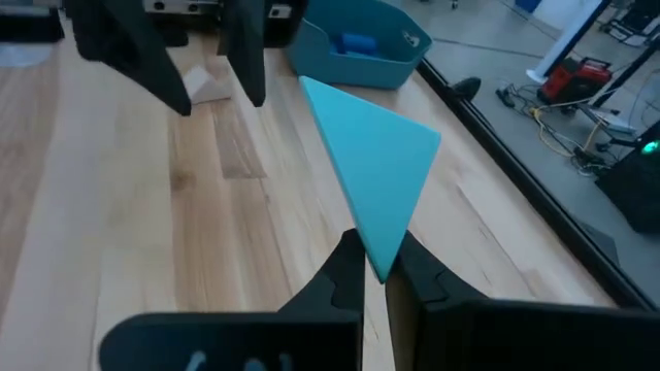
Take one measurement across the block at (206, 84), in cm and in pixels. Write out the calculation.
Physical span ~ 3.2 cm
Edge pixels: (204, 70), (210, 100)
Span in the image = sqrt((210 - 204)**2 + (100 - 70)**2) = 31 px
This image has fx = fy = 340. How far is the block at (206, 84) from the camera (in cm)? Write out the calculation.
Depth = focal length * physical span / span in the image = 340 * 3.2 / 31 = 35.1 cm
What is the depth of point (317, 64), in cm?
42.9
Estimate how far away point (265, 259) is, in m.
0.251
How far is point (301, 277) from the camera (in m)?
0.247
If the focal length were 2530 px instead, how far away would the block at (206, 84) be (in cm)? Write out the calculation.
Depth = focal length * physical span / span in the image = 2530 * 3.2 / 31 = 261.2 cm
